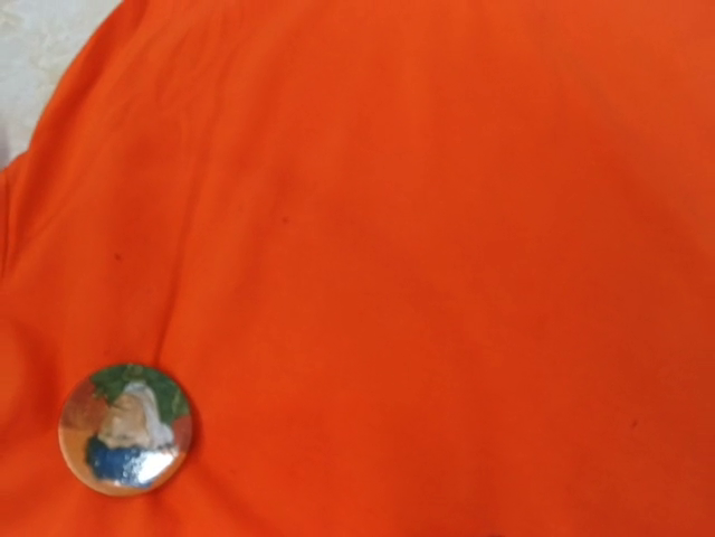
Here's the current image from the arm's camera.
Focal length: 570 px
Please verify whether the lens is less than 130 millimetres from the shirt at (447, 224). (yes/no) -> no
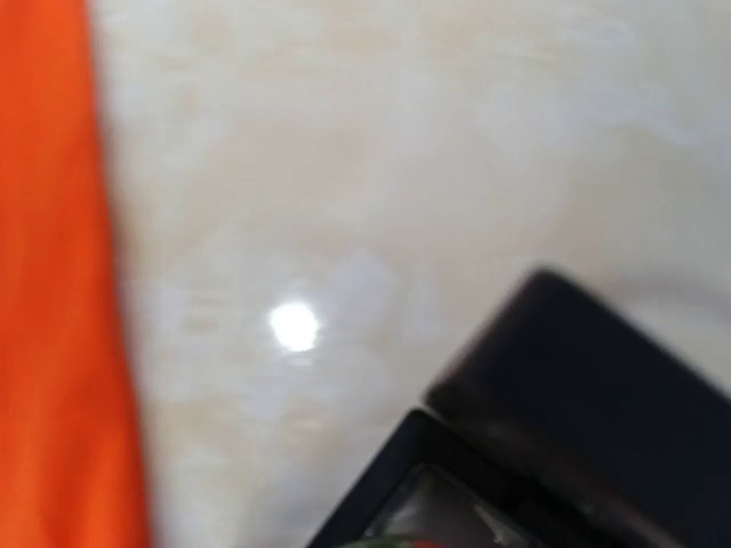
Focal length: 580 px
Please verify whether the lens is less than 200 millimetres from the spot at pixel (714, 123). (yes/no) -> yes
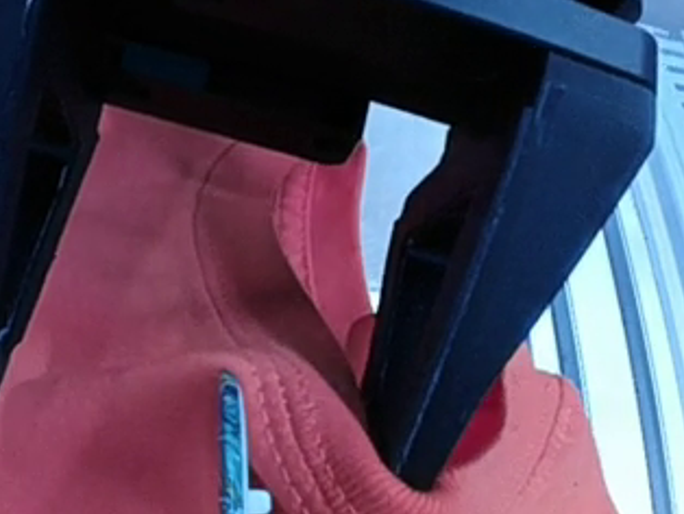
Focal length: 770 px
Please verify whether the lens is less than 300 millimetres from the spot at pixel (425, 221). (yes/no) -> yes
